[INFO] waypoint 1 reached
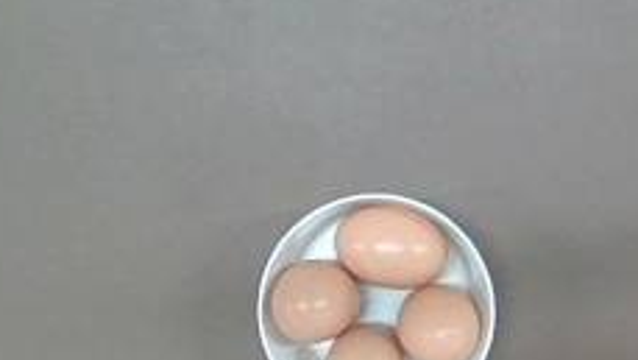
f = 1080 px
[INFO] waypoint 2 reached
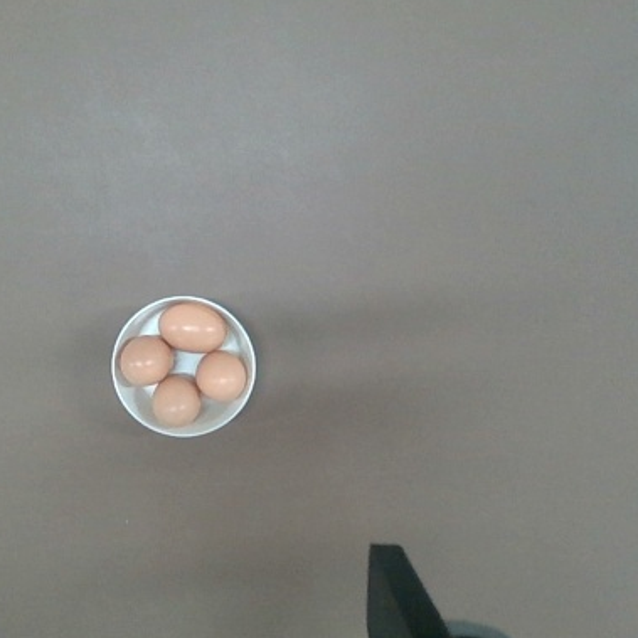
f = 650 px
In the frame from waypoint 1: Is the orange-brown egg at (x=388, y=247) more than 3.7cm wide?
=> yes
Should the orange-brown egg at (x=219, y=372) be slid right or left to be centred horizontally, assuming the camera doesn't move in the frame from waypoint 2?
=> right
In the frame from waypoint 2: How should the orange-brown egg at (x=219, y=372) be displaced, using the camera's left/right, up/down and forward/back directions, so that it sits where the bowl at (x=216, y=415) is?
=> 0.3cm to the left; 3.7cm down; 1.4cm forward
